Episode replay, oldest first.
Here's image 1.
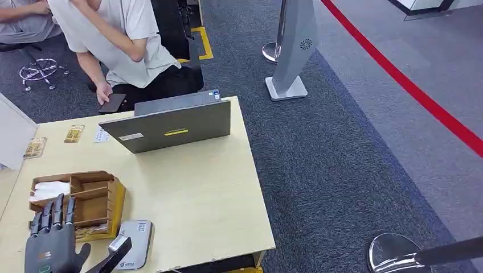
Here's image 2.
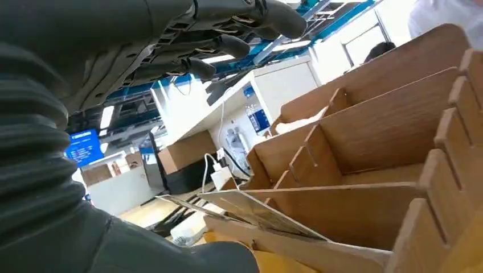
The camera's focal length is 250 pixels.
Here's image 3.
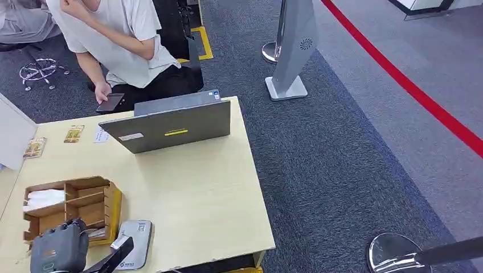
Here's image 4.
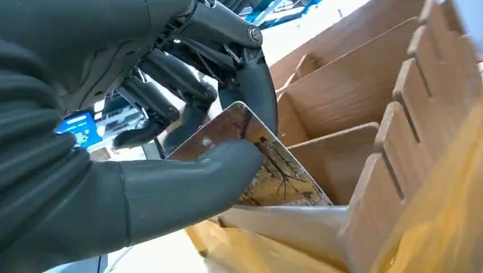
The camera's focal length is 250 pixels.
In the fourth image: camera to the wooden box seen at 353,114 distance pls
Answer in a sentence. From the lens, the wooden box seen at 353,114 is about 0.178 m away.
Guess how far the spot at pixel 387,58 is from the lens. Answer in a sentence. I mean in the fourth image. The spot at pixel 387,58 appears at a camera distance of 0.147 m.
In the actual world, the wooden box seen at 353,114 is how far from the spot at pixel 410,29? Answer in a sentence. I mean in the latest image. A string stretched from the wooden box seen at 353,114 to the spot at pixel 410,29 would measure 0.063 m.
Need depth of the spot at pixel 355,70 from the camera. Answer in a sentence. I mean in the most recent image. The spot at pixel 355,70 lies at roughly 0.163 m from the camera.
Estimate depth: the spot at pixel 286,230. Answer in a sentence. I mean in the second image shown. The spot at pixel 286,230 has a depth from the camera of 0.125 m.
